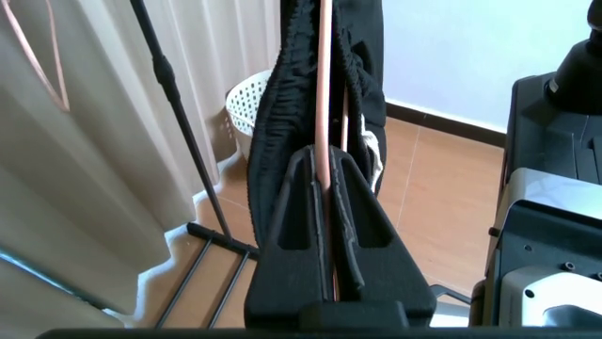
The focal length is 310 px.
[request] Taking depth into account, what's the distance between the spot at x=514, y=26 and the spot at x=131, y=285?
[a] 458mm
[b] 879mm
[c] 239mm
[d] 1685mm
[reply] [d] 1685mm
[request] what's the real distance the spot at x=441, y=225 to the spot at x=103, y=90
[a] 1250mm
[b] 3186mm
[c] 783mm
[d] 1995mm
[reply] [a] 1250mm
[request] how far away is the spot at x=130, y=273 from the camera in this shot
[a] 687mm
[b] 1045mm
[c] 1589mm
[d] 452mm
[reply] [b] 1045mm
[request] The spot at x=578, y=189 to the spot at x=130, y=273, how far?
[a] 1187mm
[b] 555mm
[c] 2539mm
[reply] [a] 1187mm
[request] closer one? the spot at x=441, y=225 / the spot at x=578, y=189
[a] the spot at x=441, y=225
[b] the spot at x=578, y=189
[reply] [b] the spot at x=578, y=189
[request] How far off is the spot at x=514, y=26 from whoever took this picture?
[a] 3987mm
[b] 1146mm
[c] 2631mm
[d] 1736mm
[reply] [b] 1146mm
